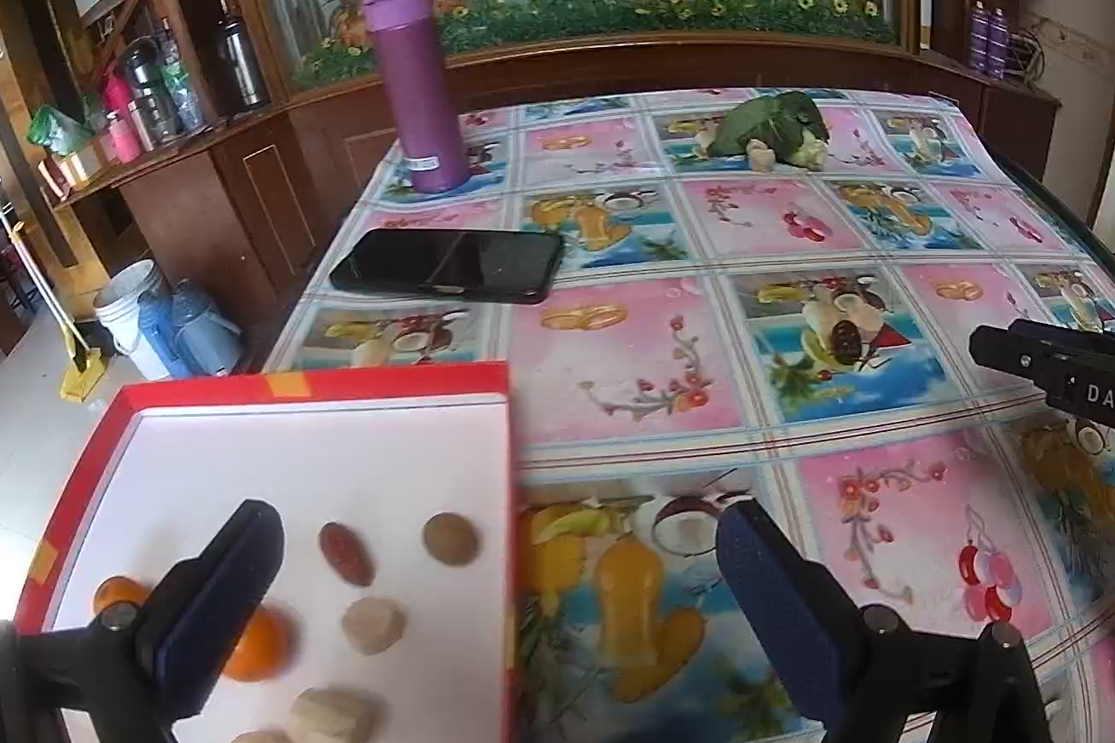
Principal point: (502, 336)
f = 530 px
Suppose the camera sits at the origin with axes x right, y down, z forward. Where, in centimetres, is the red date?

[-6.4, 8.4, 20.5]

